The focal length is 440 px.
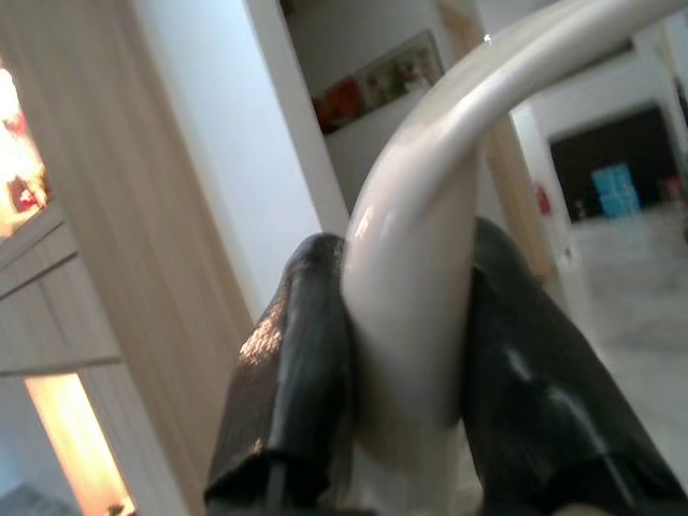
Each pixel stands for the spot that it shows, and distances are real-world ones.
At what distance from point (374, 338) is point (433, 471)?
28 millimetres

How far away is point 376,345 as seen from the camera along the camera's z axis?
2.65 inches

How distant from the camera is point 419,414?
7.0cm

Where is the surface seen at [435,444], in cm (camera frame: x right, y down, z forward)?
(1.5, 3.2, 7.2)

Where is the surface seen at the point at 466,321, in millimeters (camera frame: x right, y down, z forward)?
(18, 10, 63)

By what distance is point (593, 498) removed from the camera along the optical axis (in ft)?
0.270

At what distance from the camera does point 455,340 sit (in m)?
0.064

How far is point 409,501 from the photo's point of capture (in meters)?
0.079

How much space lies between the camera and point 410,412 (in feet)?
0.230

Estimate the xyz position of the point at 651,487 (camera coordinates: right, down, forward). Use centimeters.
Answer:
(5.5, 4.2, 7.8)

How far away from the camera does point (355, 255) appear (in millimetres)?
63

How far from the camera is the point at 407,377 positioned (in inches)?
2.70

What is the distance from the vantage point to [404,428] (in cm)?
7.1
